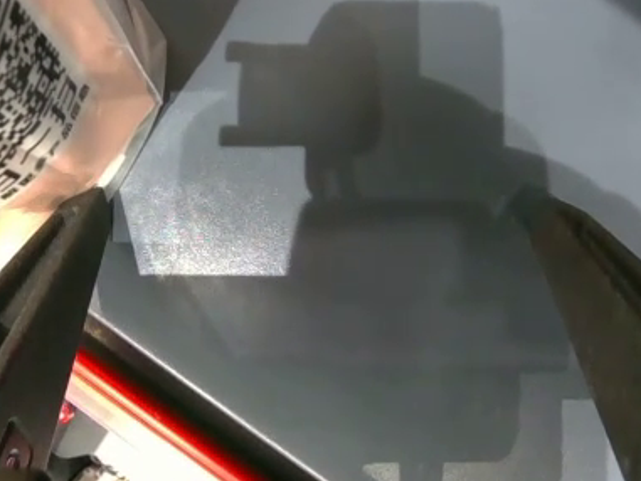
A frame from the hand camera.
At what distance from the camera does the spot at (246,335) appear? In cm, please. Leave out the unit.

12.7

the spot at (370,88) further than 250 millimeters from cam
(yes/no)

No

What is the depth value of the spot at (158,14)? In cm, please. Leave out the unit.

12.9

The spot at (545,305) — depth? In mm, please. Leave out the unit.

132

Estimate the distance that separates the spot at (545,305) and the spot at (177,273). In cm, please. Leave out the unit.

8.5

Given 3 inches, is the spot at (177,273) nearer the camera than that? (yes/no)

No

